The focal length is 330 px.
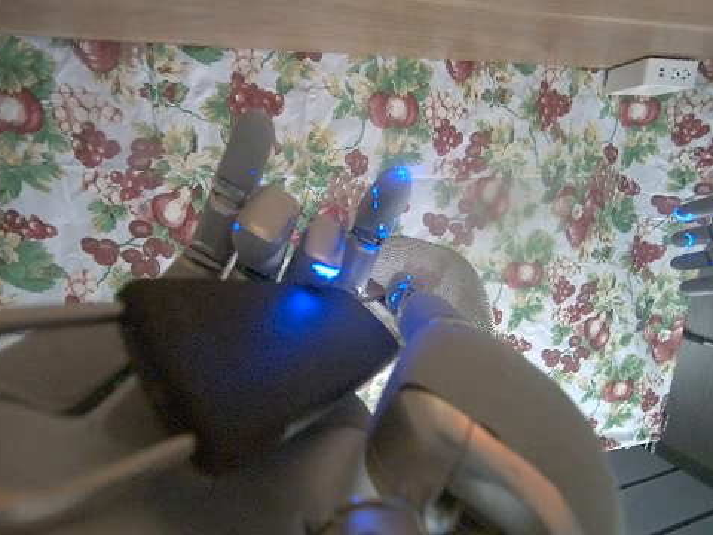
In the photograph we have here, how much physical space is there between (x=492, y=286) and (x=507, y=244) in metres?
0.083

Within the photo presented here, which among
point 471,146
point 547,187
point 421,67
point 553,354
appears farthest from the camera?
point 553,354

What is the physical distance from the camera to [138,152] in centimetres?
47.6

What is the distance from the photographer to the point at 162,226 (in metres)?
0.507

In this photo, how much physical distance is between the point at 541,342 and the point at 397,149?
0.521 metres

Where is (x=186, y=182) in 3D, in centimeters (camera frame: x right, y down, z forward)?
(-27.4, -12.6, 50.7)

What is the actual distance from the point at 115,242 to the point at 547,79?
0.836 m

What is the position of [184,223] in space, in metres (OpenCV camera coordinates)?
(-0.283, -0.066, 0.516)

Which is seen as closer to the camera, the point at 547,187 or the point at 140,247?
the point at 140,247

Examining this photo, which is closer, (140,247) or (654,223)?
(140,247)

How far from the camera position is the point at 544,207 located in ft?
2.443

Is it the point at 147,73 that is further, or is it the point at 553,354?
the point at 553,354

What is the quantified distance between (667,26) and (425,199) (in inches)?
15.68

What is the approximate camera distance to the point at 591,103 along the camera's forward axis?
75.6 cm

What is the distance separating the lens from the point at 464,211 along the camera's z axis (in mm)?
680

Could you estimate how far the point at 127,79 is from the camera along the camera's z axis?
1.491ft

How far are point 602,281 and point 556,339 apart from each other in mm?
161

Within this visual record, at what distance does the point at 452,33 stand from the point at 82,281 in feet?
2.185

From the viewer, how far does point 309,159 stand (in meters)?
0.565

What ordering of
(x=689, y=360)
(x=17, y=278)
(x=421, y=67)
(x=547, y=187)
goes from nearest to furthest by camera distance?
(x=17, y=278) < (x=421, y=67) < (x=547, y=187) < (x=689, y=360)

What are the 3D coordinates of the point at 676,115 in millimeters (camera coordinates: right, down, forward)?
(677, -300, 816)

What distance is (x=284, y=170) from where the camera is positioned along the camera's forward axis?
55.4 centimetres

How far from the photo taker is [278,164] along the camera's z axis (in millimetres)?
549
